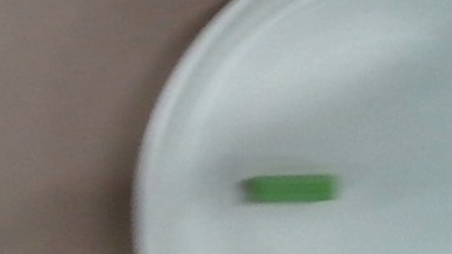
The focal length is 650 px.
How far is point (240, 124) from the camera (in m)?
0.237
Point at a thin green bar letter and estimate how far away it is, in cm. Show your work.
Location: (292, 187)
Endpoints: (240, 188), (339, 188)
Apparent size = 339 − 240 = 99 px
Physical size ≈ 3.7 cm
Depth = focal length × physical size ÷ apparent size = 650 × 3.7 ÷ 99 = 24.3 cm
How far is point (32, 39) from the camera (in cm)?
23.5
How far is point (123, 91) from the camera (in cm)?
24.0
